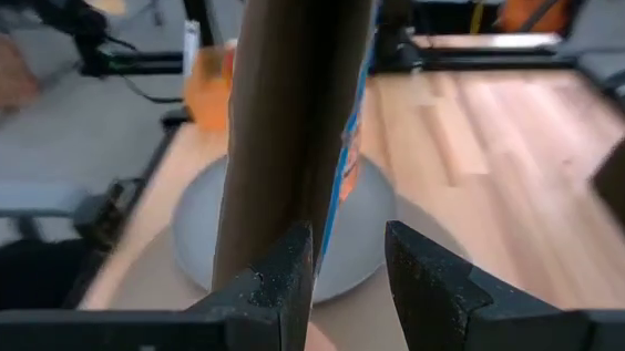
### I'd like the distance from the camera to point x=415, y=318. [m] Return JSON.
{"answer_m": 0.083}

### I'd like the distance from the camera to point x=192, y=194. [m] Return JSON.
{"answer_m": 0.453}

### I'd like the distance from the camera to point x=0, y=43. [m] Return JSON.
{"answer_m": 2.166}

### I'd like the distance from the camera to point x=458, y=241. [m] Return JSON.
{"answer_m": 0.397}

### I'd like the distance from the camera to point x=583, y=37. [m] Return JSON.
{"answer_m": 2.915}

### I'd like the distance from the camera to point x=116, y=253. [m] Return JSON.
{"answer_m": 0.404}

### Need depth of point x=79, y=182 from the camera. [m] Return JSON.
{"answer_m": 1.748}

